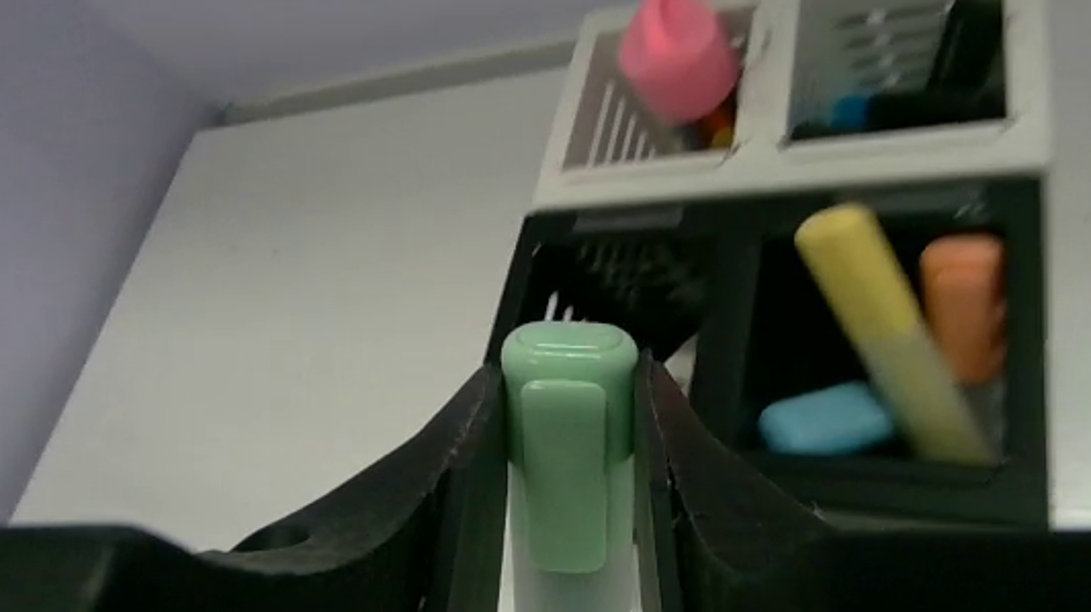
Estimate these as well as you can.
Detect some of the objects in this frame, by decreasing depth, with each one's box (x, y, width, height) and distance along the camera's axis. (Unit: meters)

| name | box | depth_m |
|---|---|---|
| blue eraser | [829, 94, 41, 37] | 0.338 |
| black marker | [790, 90, 215, 51] | 0.319 |
| black plastic basket | [487, 176, 561, 352] | 0.276 |
| blue eraser | [757, 383, 137, 73] | 0.257 |

